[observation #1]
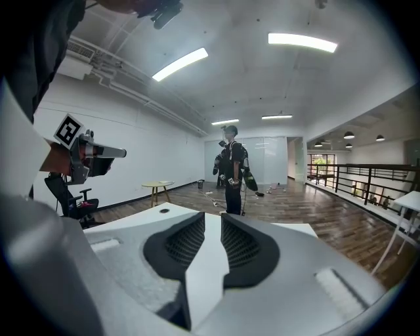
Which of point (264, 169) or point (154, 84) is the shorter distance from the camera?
point (154, 84)

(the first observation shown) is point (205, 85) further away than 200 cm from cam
yes

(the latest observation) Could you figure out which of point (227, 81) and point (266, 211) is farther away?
point (227, 81)

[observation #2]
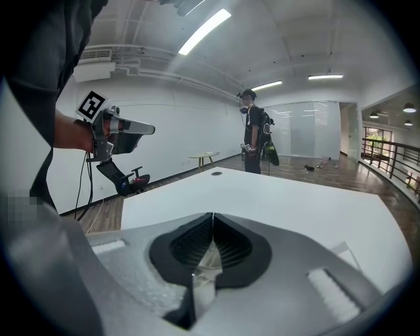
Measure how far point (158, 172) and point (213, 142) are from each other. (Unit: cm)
207 cm

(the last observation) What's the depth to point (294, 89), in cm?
261 cm

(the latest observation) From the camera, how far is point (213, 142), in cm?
348 cm

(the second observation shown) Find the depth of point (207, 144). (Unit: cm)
330 cm

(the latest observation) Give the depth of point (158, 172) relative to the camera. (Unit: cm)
235 cm

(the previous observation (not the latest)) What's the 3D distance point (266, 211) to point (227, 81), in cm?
357 cm

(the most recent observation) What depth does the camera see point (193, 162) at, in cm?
305 cm

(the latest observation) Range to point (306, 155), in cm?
307 cm

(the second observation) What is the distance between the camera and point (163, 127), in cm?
226 cm

